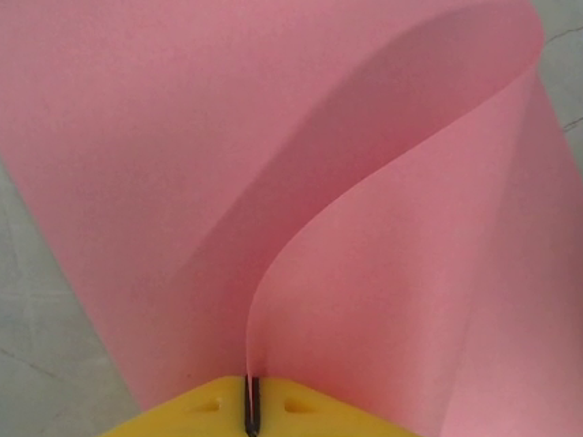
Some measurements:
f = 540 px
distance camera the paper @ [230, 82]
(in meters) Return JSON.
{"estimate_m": 0.090}

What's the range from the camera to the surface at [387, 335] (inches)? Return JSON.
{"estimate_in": 4.0}

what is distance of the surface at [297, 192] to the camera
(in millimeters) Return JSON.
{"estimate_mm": 95}

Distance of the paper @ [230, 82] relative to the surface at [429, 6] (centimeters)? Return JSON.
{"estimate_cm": 4.0}

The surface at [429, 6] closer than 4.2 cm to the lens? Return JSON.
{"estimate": false}

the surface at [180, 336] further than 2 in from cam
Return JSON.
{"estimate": true}

